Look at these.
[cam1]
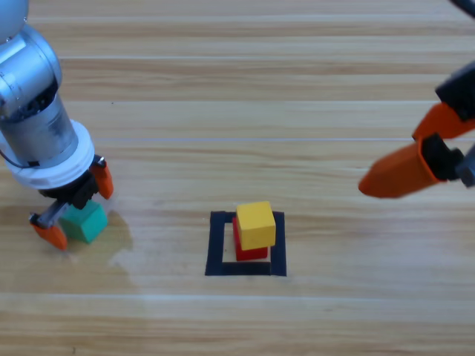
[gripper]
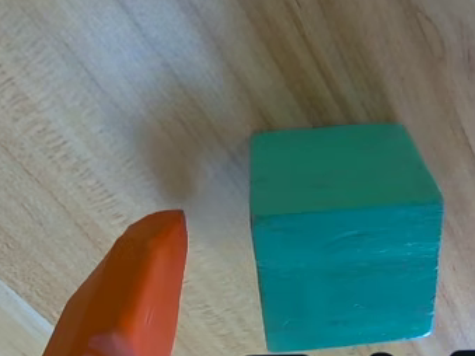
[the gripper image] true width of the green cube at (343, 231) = 1.6 inches
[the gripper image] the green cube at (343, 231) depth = 4.5 inches
